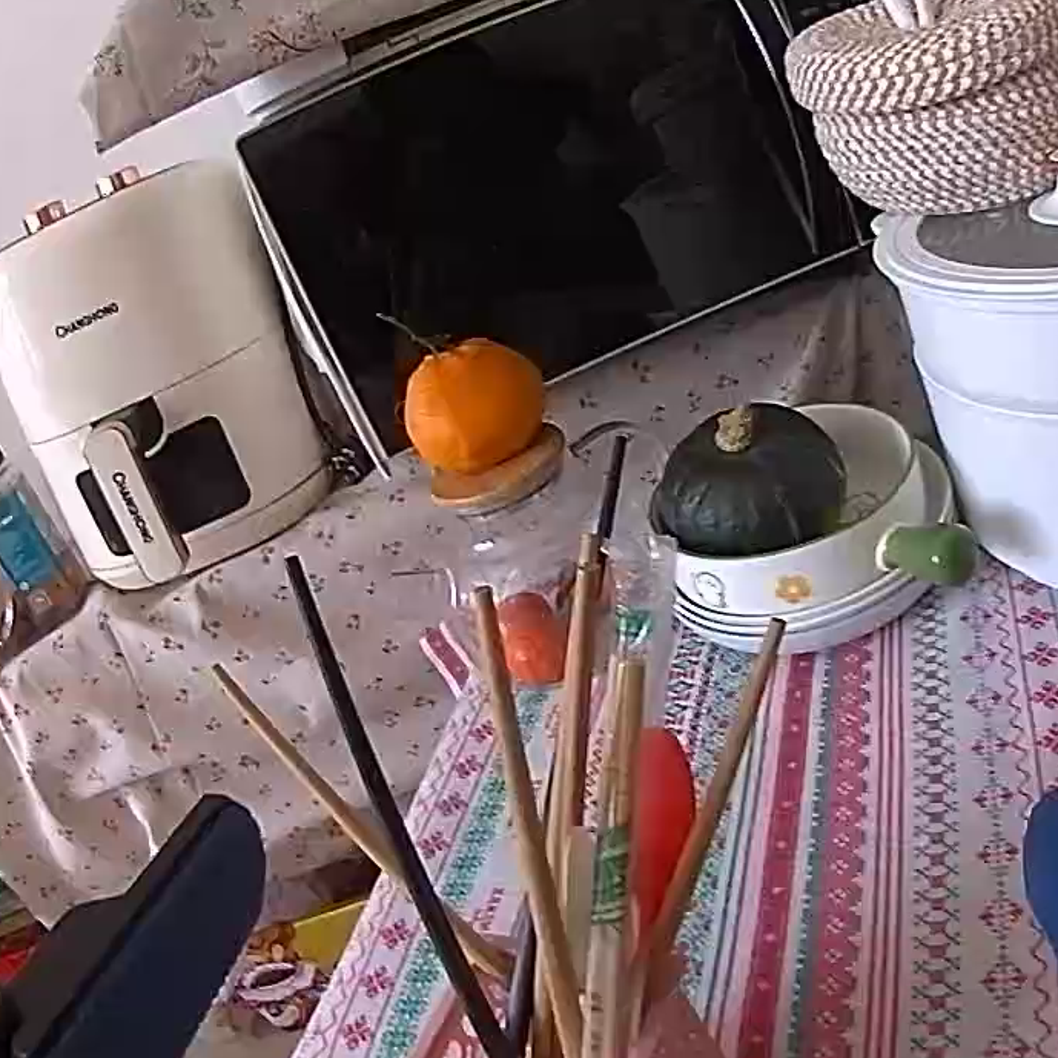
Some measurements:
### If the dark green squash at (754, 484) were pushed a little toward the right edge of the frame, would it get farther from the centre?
yes

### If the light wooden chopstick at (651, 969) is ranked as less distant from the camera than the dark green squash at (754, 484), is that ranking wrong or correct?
correct

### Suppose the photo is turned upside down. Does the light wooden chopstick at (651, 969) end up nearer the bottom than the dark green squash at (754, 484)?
no

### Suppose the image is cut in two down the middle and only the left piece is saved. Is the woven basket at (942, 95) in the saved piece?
no

